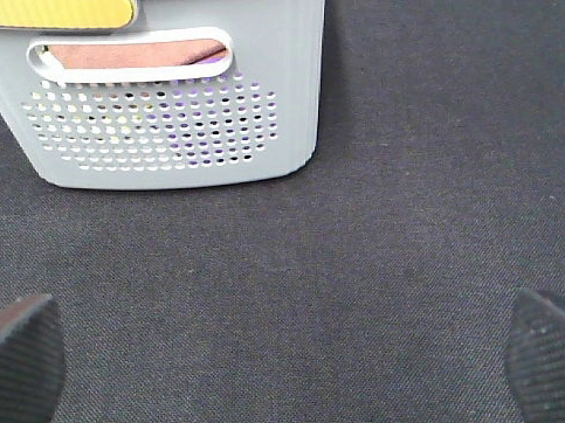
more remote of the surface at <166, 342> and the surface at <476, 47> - The surface at <476, 47>.
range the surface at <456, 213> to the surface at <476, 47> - 19.7 cm.
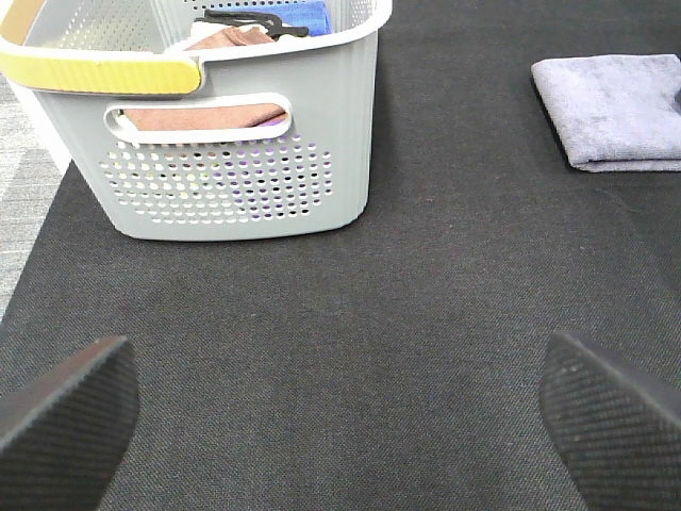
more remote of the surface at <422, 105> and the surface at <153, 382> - The surface at <422, 105>.
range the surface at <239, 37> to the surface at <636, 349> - 43.5 cm.
